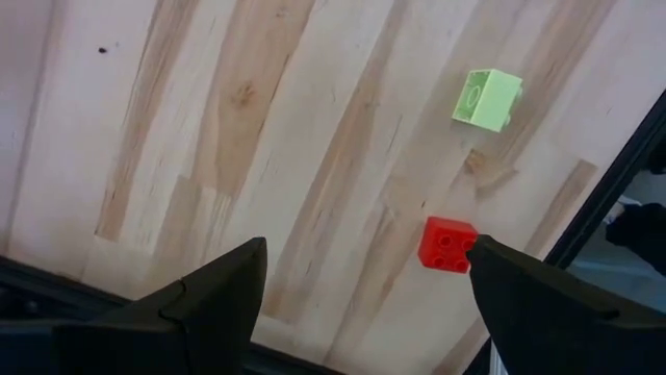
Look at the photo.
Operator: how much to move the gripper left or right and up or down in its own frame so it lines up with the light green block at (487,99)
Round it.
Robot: Aligning the claw with the light green block at (487,99) in the gripper's own frame takes 8 centimeters to the right and 4 centimeters up.
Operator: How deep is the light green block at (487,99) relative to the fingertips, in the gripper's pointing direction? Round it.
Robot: Looks like 10 centimeters.
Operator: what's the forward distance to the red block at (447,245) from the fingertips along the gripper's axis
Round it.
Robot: Roughly 11 centimeters.
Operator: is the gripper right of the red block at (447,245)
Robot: nope
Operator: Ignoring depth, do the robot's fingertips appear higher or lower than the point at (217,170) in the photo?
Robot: In the photo, the robot's fingertips appear lower than the point at (217,170).
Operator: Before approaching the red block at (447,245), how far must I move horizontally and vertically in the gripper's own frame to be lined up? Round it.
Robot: Aligning the claw with the red block at (447,245) in the gripper's own frame takes 7 centimeters to the right and 6 centimeters down.
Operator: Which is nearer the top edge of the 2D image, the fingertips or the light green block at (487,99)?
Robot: The light green block at (487,99) is nearer the top of the 2D image than the fingertips.
